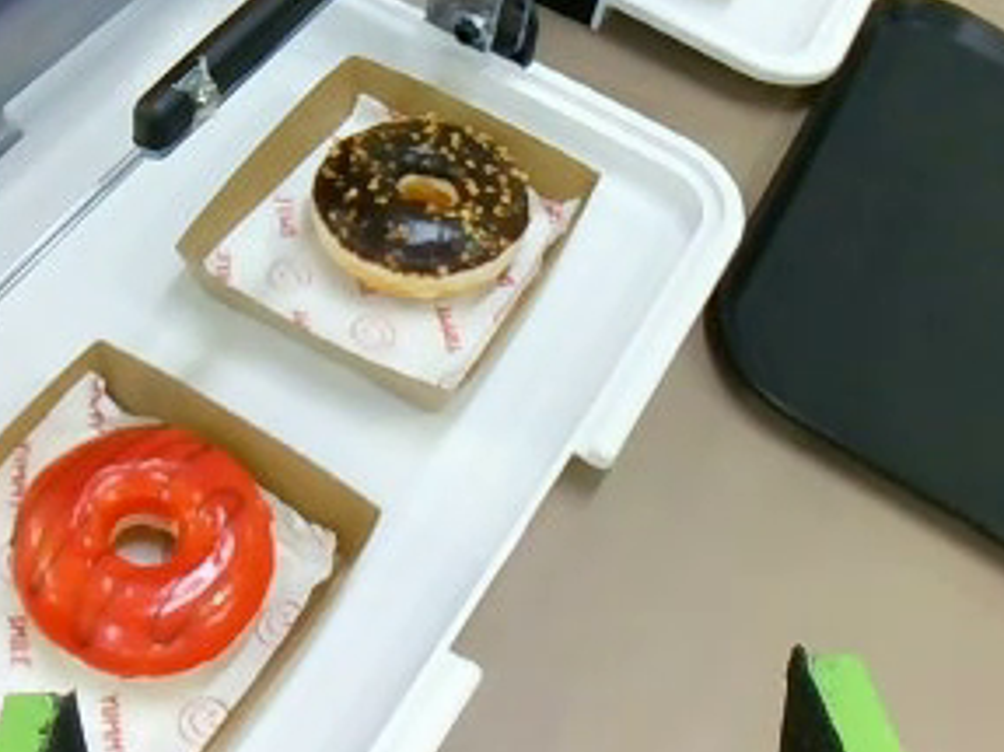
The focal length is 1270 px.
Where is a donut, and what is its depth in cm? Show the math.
Location: (124, 617)
Edges: (12, 550), (271, 550)
Size in the image = 271 − 12 = 259 px
Actual size ≈ 8.9 cm
Distance = focal length × actual size ÷ size in the image = 1270 × 8.9 ÷ 259 = 43.6 cm
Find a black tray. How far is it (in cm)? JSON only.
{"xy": [981, 278], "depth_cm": 58.5}
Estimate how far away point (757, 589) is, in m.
0.476
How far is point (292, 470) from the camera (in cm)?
45.3
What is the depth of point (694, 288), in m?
0.533
